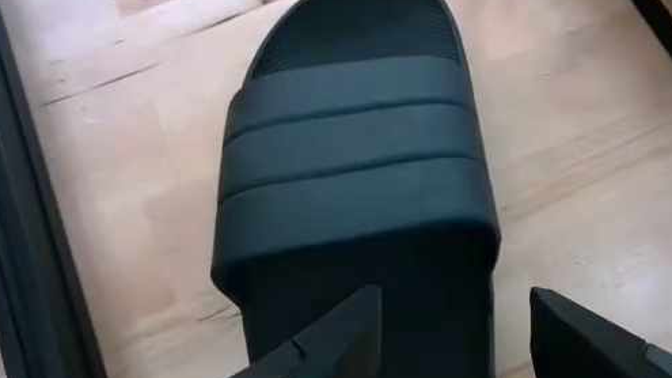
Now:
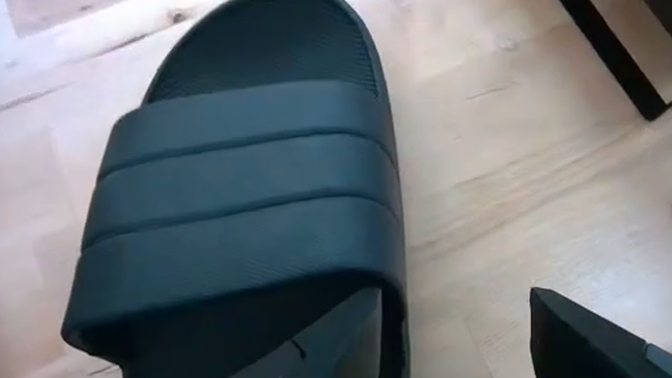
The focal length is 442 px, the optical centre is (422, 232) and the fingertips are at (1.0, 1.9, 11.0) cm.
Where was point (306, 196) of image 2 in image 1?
[416, 156]
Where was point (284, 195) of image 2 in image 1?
[397, 154]
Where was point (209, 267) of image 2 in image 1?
[344, 215]
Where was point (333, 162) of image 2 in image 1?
[437, 127]
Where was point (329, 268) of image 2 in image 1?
[442, 218]
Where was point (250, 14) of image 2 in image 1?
out of view
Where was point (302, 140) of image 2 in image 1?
[407, 108]
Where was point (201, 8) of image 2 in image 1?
out of view
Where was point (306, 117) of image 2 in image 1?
[406, 88]
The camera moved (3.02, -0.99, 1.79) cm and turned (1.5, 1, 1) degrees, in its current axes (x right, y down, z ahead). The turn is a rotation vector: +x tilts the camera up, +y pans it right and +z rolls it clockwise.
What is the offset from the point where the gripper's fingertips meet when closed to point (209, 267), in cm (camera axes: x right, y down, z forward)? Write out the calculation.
Match in image 1: (344, 215)
Lens distortion: small
Without the rotation = (344, 215) rotated by (-1.5, -1, -1) degrees = (336, 228)
Shift in x = 336 - 209 = 127 px
Pixels from centre = 336 - 422 = -86 px
Depth = (focal length * move right - pixels from centre * move ahead) / shift = (442 * 3.02 - (-86) * 1.79) / 127 = (1334.84 - (-153.94)) / 127 = 1488.78 / 127 = 11.7 cm
Right of the camera = (x - centre x) * depth / focal length = (209 - 422) * 11.7 / 442 = -5.6 cm
Down from the camera = (y - centre y) * depth / focal length = (267 - 232) * 11.7 / 442 = 0.9 cm
Offset = (right, down, depth) - fingertips = (-5.6, 0.9, 11.7) - (1.0, 1.9, 11.0) = (-6.6, -1.0, 0.7) cm
Would the fingertips close on that exact spot? no
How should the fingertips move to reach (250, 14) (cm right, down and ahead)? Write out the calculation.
Match in image 1: out of view, so can't triangulate
Depth: about 16.1 cm
Right of the camera = (x - centre x) * depth / focal length = (250 - 422) * 16.1 / 442 = -6.3 cm
Down from the camera = (y - centre y) * depth / focal length = (14 - 232) * 16.1 / 442 = -7.9 cm
Offset = (right, down, depth) - fingertips = (-6.3, -7.9, 16.1) - (1.0, 1.9, 11.0) = (-7.3, -9.8, 5.1) cm
Would the fingertips close on that exact spot? no
